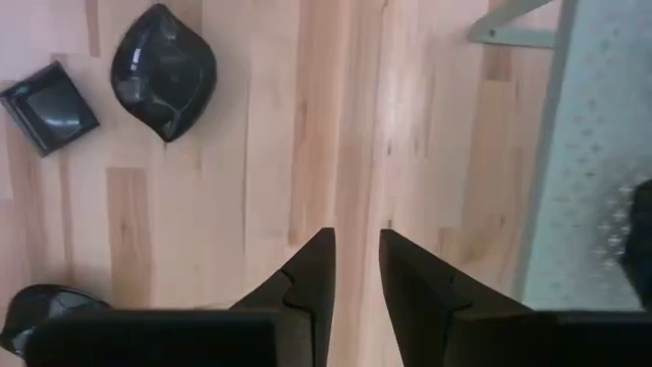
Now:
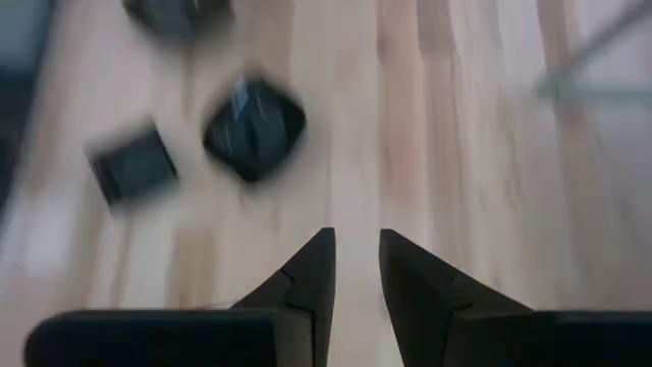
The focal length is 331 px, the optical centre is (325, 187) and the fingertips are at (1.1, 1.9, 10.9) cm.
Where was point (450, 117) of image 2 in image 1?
[373, 64]
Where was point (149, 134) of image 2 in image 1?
[59, 79]
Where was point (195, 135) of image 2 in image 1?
[106, 74]
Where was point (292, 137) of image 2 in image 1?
[207, 83]
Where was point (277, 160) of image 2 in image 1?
[196, 110]
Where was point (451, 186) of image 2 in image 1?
[363, 138]
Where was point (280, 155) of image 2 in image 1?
[199, 105]
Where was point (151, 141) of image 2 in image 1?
[63, 86]
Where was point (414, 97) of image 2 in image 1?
[337, 38]
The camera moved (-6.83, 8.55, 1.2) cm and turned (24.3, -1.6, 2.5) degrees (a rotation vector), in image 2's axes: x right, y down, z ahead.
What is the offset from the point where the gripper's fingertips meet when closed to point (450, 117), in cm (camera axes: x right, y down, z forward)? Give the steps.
Match in image 1: (373, 64)
Lens distortion: small
Corrected for the turn = (373, 64) rotated by (-24.3, 1.6, -2.5) degrees = (377, 207)
Parallax in y = 207 − 117 = 90 px
Pixels from centre = 207 − 187 = 20 px
Depth = (focal length × move down − pixels from centre × move ahead) / parallax = (331 × 8.55 − 20 × 1.2) / 90 = (2830.05 − 24) / 90 = 2806.05 / 90 = 31.2 cm
Right of the camera = (x − centre x) × depth / focal length = (450 − 325) × 31.2 / 331 = 11.8 cm
Down from the camera = (y − centre y) × depth / focal length = (117 − 187) × 31.2 / 331 = -6.6 cm
From the fingertips = (right, down, depth) − fingertips = (11.8, -6.6, 31.2) − (1.1, 1.9, 10.9) = (10.7, -8.5, 20.3) cm
Between the fingers? no
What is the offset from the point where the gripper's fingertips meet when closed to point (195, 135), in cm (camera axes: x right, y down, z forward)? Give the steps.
Match in image 1: (106, 74)
Lens distortion: small
Corrected for the turn = (106, 74) rotated by (-24.3, 1.6, -2.5) degrees = (127, 228)
Parallax in y = 228 − 135 = 93 px
Pixels from centre = 228 − 187 = 41 px
Depth = (focal length × move down − pixels from centre × move ahead) / parallax = (331 × 8.55 − 41 × 1.2) / 93 = (2830.05 − 49.2) / 93 = 2780.85 / 93 = 29.9 cm
Right of the camera ≈ -11.9 cm
Down from the camera ≈ -4.7 cm
From the fingertips = (right, down, depth) − fingertips = (-11.9, -4.7, 29.9) − (1.1, 1.9, 10.9) = (-13.0, -6.6, 19.0) cm
Between the fingers? no
